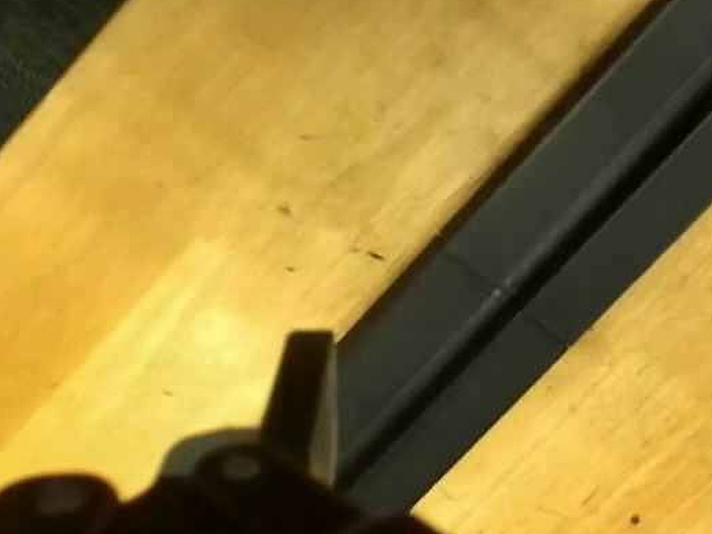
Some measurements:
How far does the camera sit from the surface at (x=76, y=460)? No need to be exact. That's 39 cm.
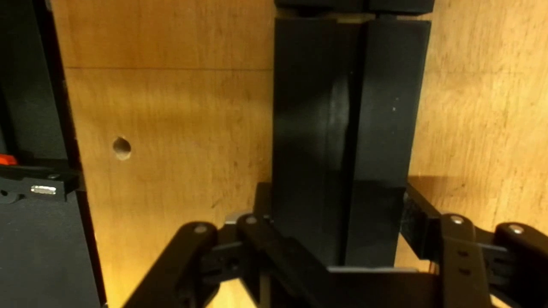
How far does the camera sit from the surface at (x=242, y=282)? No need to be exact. That's 12 cm.
